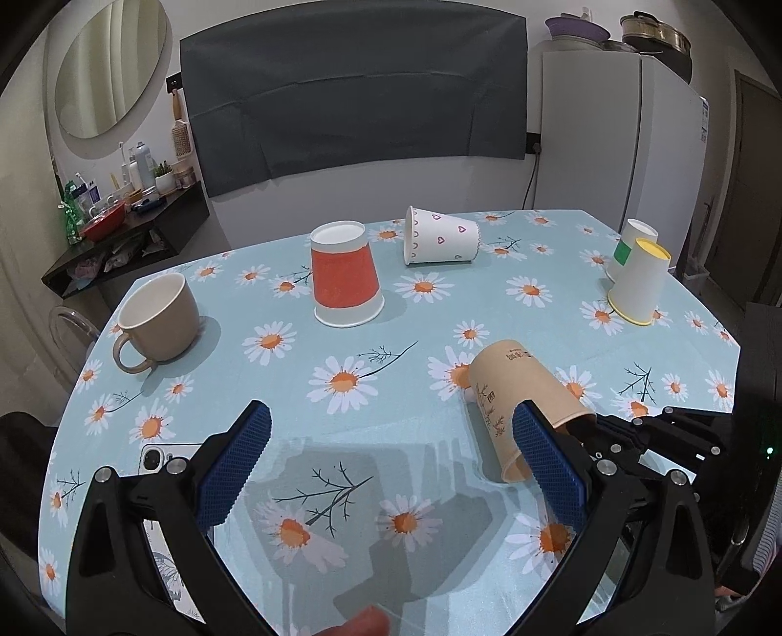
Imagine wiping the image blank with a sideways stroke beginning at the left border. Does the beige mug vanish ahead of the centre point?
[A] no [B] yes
[B] yes
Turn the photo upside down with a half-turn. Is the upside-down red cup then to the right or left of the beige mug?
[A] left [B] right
[A] left
